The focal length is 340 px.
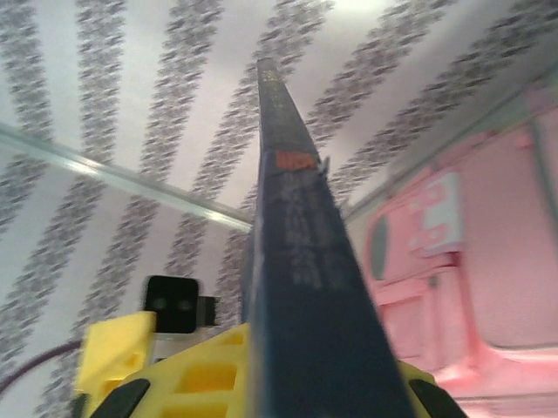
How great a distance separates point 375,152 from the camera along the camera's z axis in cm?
69.0

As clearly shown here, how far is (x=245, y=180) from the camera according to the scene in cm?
84.3

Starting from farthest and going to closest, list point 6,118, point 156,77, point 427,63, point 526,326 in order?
point 6,118 → point 156,77 → point 427,63 → point 526,326

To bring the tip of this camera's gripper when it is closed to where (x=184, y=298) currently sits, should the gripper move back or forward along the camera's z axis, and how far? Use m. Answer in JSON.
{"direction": "forward", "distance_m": 0.158}

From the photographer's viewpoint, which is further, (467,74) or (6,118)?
(6,118)

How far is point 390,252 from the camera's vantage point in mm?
478

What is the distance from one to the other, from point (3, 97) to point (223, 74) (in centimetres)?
51.5

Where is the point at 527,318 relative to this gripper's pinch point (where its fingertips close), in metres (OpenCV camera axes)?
(0.196, 0.049, 0.176)

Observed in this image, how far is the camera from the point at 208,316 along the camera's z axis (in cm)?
25.3

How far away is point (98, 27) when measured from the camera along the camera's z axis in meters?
0.56

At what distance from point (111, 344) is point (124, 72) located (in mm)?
610

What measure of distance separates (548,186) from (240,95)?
0.49m

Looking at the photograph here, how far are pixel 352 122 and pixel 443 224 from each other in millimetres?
301

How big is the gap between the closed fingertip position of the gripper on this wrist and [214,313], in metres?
0.18

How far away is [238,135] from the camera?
715mm

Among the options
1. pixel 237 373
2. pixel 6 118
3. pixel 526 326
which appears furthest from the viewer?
pixel 6 118

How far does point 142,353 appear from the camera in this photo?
0.463 ft

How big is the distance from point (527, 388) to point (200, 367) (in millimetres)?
314

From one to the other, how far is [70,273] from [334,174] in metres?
0.62

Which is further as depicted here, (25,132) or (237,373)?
(25,132)

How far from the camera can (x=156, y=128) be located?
0.73m

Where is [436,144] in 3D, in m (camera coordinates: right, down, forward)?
(0.295, -0.127, 0.640)

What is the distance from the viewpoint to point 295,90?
0.60 meters

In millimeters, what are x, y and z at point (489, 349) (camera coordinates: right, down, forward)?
(187, 122, 301)

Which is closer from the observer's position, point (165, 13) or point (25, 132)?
point (165, 13)

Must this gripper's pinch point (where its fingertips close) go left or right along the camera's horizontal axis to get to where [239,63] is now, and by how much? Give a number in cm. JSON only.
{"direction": "left", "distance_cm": 6.7}

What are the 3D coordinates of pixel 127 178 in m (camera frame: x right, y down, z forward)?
(-0.392, -0.090, 0.884)
